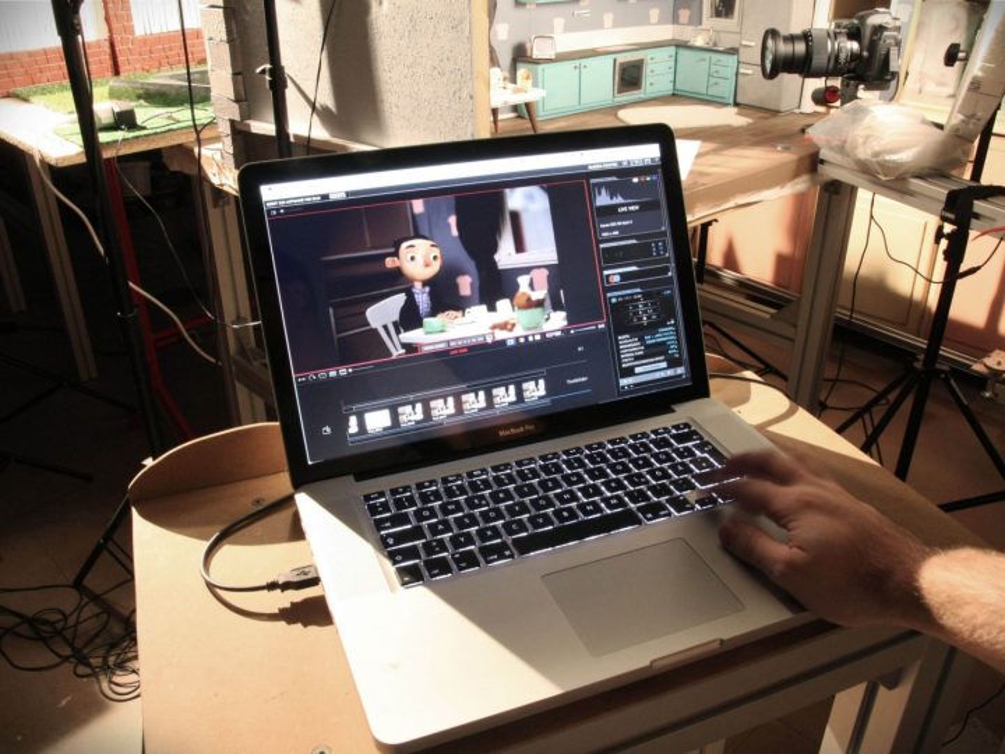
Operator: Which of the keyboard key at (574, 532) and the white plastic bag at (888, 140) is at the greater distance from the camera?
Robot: The white plastic bag is further.
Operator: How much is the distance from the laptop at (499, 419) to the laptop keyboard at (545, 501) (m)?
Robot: 0.088 m or so.
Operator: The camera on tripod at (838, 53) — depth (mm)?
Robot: That's 1671 mm.
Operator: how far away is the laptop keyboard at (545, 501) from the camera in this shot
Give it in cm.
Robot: It's about 92.6 cm away.
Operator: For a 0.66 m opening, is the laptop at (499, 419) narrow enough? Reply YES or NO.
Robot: YES.
